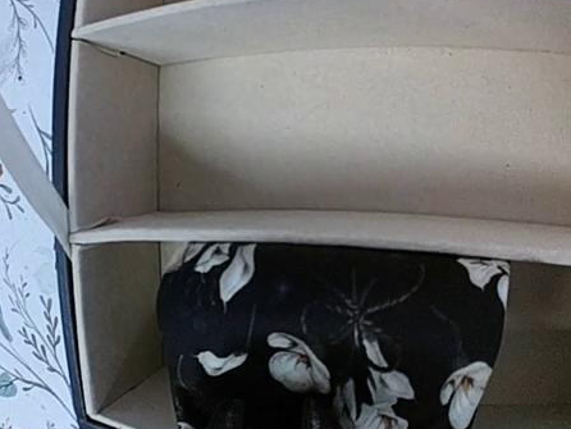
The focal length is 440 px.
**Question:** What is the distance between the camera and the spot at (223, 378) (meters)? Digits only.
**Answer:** 0.085

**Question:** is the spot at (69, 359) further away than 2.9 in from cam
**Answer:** Yes

